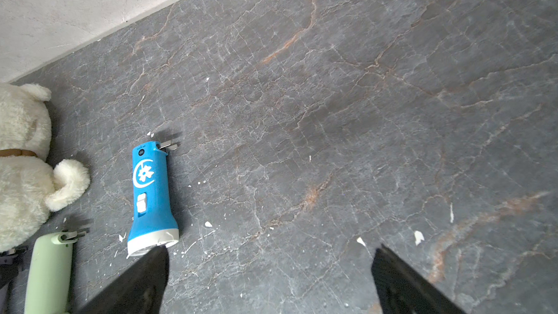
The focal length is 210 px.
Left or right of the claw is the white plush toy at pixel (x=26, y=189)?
left
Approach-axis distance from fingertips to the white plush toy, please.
140 mm
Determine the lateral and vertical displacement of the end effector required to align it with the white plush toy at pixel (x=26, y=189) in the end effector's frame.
305 mm to the left; 84 mm down
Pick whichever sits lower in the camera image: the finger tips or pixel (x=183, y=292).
pixel (x=183, y=292)
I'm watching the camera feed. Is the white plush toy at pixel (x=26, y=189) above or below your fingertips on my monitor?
above
